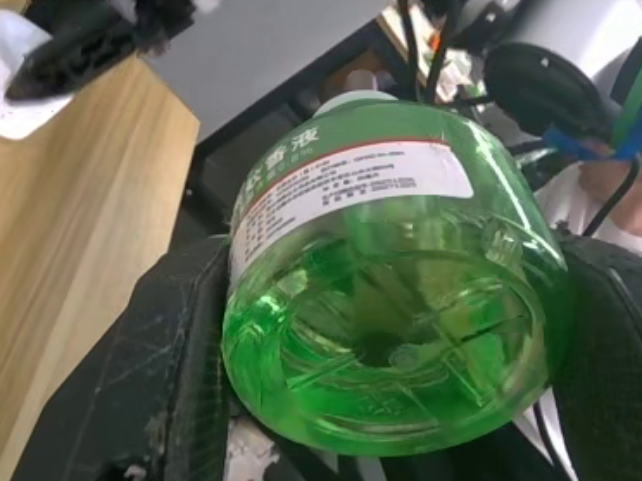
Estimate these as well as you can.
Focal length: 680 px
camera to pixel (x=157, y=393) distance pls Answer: 6.3 cm
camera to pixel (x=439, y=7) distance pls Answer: 31.7 cm
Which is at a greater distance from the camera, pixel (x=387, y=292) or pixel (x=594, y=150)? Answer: Pixel (x=594, y=150)
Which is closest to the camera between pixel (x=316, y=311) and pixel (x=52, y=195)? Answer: Pixel (x=316, y=311)
